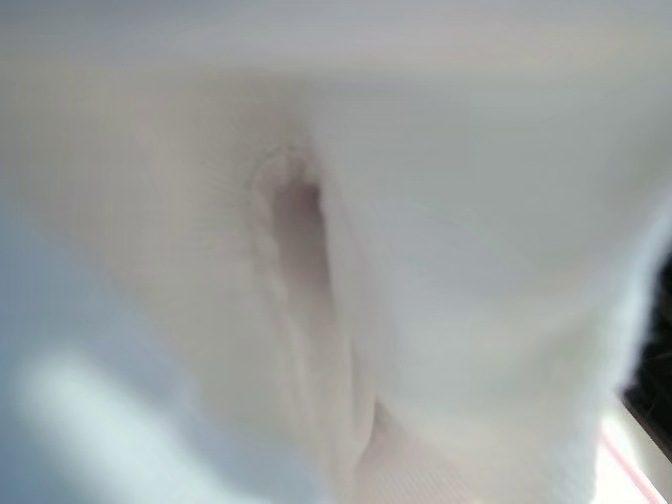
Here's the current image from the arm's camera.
Input: How far does the spot at x=106, y=104 lie from the point of view of this shot? Tell me briefly.
Output: 8.4 cm, roughly.
Input: Find the depth of the spot at x=217, y=78. Answer in a sentence.
Output: It's roughly 8.6 cm from the lens.
Input: Camera-to-spot at x=102, y=475 range? Tell me briefly.
Output: 7.8 cm from the camera.
Input: Depth reading at the spot at x=504, y=306? Answer in a sentence.
Output: The camera is 9.1 cm from the spot at x=504, y=306.
